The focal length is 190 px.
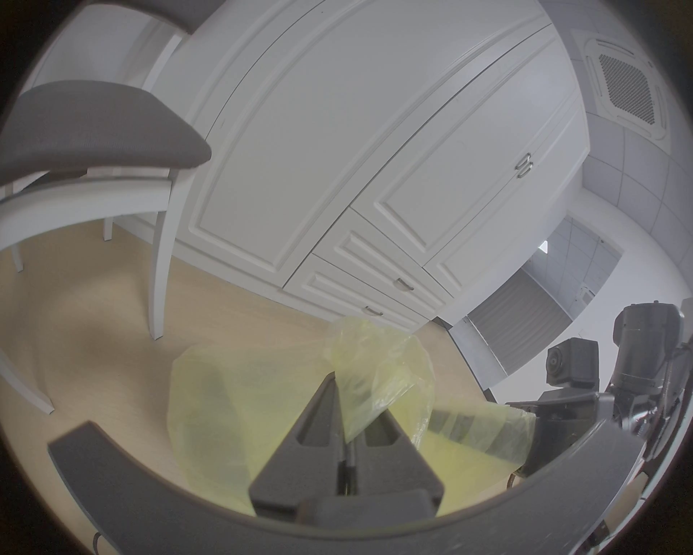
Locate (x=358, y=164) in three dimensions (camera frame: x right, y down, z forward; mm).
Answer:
(31, -291, 433)

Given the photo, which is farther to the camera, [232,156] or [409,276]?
[409,276]

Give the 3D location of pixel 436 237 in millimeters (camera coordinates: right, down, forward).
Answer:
(327, -150, 635)

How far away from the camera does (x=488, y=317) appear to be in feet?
17.176

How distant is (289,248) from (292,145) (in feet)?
0.945

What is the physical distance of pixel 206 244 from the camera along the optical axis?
0.477 metres

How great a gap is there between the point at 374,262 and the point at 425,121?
0.460 m

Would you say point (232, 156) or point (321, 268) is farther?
point (321, 268)

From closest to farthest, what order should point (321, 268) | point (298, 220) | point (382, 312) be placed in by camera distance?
point (298, 220)
point (321, 268)
point (382, 312)

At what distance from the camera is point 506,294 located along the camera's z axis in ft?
16.584

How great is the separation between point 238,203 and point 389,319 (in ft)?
2.615

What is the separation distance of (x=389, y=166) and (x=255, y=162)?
34.0 centimetres

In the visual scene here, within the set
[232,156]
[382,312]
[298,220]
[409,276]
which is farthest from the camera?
[382,312]

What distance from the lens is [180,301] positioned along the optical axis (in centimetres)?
41.7

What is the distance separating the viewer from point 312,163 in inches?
16.23

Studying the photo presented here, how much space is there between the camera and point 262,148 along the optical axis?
14.24 inches

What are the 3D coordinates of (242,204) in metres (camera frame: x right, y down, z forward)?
(-0.275, -0.194, 0.436)

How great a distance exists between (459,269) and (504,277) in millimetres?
1966

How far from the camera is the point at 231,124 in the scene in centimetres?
30.5

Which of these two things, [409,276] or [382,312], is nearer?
[409,276]

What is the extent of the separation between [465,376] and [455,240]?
1.736 meters

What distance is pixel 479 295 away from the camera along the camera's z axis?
209.9cm

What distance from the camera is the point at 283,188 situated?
437mm
